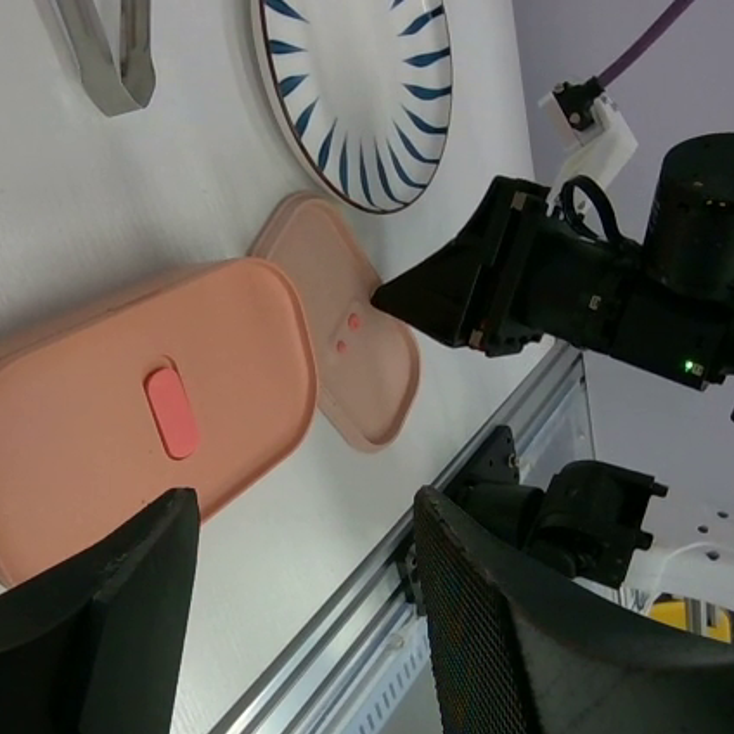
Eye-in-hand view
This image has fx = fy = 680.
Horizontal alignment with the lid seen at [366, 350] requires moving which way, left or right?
right
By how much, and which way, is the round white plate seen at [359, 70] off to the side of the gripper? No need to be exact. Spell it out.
thirty-six millimetres to the right
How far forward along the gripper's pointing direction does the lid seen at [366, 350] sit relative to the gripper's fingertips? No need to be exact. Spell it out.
two hundred fifty-seven millimetres
